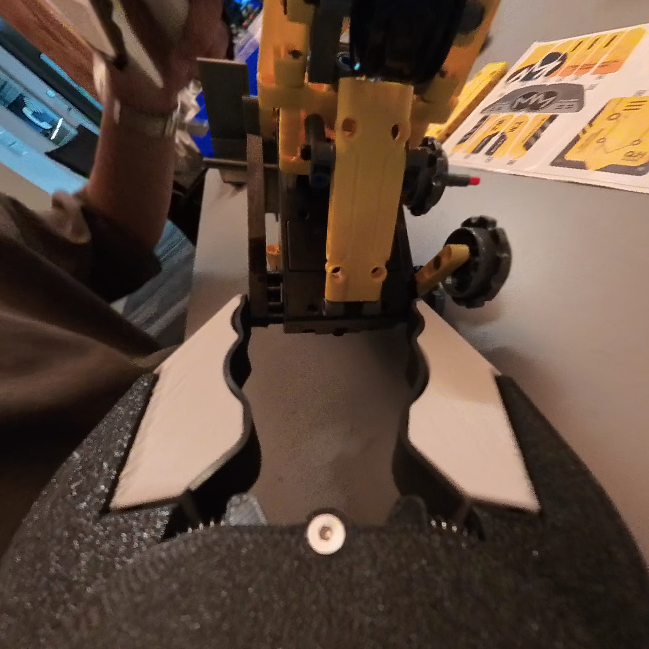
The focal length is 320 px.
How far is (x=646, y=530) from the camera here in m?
0.103

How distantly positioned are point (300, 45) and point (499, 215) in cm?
16.3

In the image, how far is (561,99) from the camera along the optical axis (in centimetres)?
22.2

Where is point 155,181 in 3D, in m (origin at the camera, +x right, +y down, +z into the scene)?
(-0.165, -0.140, 0.324)

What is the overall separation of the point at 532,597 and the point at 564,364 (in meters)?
0.128

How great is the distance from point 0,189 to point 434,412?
4349 mm

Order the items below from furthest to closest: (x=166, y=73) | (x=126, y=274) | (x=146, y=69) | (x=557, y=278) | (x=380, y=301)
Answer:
(x=126, y=274)
(x=166, y=73)
(x=146, y=69)
(x=557, y=278)
(x=380, y=301)

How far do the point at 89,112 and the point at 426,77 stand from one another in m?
4.925

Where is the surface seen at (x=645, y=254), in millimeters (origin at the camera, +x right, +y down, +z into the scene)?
(147, -32, 144)

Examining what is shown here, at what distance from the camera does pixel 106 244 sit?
358mm

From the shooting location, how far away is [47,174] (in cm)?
362.6

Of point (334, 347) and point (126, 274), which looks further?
point (126, 274)

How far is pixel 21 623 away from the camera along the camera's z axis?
0.152ft

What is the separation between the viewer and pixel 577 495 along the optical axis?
0.196ft

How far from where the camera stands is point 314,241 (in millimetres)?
145

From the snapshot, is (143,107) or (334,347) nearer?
(334,347)

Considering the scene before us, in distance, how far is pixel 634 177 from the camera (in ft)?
0.539

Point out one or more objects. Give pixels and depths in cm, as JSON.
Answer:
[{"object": "table", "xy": [573, 360], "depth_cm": 14.0}]
